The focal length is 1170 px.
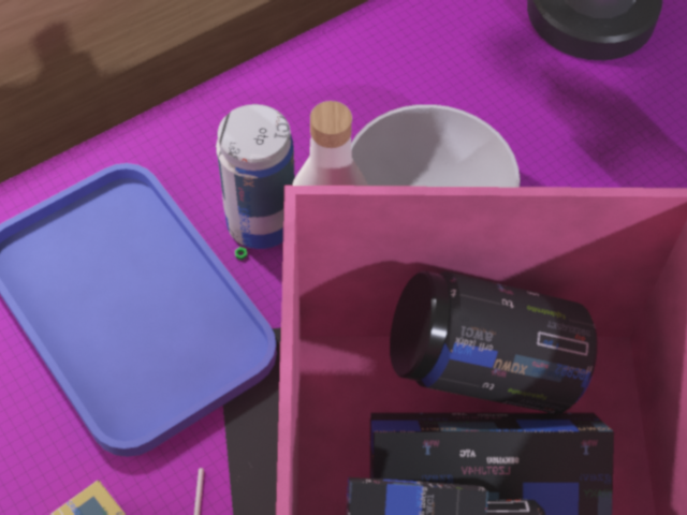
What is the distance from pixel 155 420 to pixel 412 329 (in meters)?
0.241

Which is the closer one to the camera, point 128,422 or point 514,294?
point 514,294

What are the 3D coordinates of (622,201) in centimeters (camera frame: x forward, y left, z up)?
(82.9, -19.8, 4.0)

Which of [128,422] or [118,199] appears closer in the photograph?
[128,422]

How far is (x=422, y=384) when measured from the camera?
87.4cm

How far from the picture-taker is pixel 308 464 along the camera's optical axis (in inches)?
37.27

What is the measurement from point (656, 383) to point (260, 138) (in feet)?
1.225

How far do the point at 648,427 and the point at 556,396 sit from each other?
12.0cm

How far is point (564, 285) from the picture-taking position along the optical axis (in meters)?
0.933

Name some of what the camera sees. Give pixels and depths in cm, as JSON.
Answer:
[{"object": "jar", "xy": [256, 174], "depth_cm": 95.3}, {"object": "tray", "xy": [128, 308], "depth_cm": 101.8}]

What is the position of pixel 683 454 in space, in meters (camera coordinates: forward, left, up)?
(0.857, -0.250, -0.145)

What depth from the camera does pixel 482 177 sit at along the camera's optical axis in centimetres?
107.5

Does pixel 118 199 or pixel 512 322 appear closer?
pixel 512 322

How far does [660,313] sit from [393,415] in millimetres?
226

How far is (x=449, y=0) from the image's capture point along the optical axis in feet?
3.986

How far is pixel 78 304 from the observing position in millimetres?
1019

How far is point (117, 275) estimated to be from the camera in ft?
3.395

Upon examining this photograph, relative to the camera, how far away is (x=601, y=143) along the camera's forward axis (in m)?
1.123
